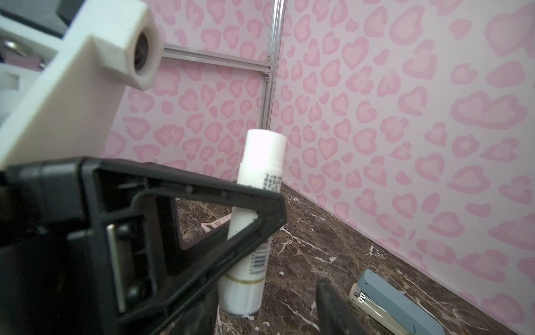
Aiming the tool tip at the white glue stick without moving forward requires 1 mm to the left and 44 mm up.
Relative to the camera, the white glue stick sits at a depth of 99 mm.
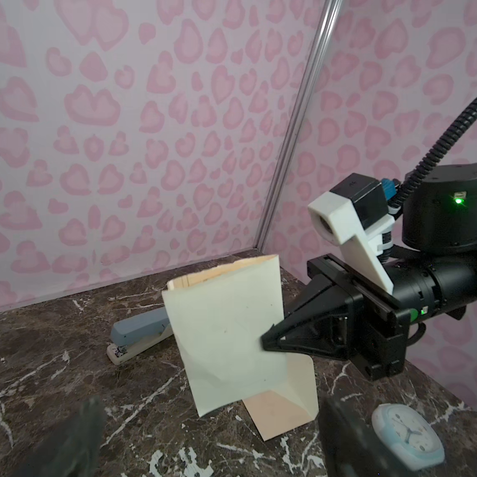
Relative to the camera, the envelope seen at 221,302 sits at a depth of 225 mm.
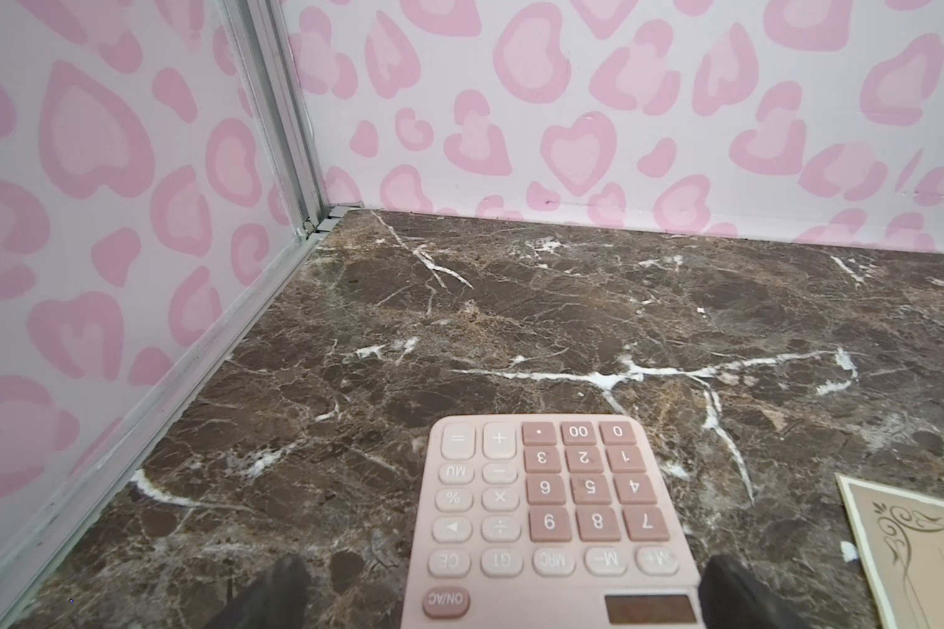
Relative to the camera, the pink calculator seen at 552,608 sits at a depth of 158 mm.
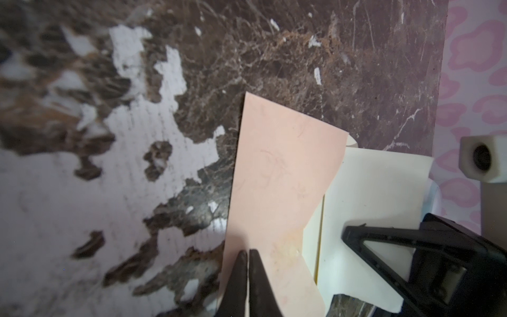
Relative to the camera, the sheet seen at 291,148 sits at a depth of 112 mm.
